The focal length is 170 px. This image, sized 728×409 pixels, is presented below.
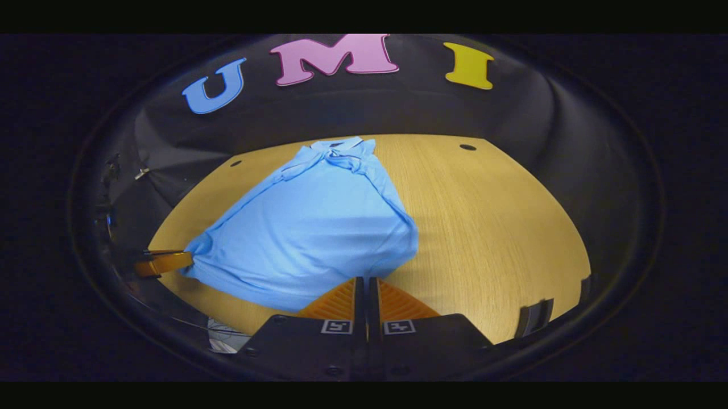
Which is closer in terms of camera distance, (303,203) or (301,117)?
(303,203)

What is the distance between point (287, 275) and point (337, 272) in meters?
0.072

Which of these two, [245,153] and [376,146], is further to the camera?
[245,153]

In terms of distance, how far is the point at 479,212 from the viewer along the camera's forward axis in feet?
0.872

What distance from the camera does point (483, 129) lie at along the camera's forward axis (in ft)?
1.540

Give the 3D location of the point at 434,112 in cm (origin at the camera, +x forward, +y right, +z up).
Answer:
(45.9, 25.5, 43.7)

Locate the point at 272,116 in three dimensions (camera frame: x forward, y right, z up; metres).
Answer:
(0.464, -0.357, 0.446)

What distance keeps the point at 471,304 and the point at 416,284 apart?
3.46 inches

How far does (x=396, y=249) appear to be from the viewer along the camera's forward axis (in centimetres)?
23.8

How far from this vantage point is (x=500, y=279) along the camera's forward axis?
0.550 feet

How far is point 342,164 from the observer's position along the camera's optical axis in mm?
419

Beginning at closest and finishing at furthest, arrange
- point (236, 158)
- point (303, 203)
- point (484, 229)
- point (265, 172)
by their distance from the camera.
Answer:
point (484, 229) < point (303, 203) < point (265, 172) < point (236, 158)

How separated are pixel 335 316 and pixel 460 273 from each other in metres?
0.185

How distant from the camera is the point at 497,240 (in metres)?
0.216

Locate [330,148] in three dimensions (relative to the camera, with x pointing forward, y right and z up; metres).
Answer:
(0.521, -0.114, 0.263)

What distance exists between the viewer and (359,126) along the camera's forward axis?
567 mm

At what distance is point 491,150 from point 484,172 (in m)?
0.242

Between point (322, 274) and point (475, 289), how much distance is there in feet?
0.686

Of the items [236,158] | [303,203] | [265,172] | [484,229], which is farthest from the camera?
[236,158]

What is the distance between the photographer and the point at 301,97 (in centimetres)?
40.0

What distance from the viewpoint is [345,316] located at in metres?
0.083

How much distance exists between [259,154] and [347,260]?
70.0 cm

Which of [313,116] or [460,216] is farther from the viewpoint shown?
[313,116]
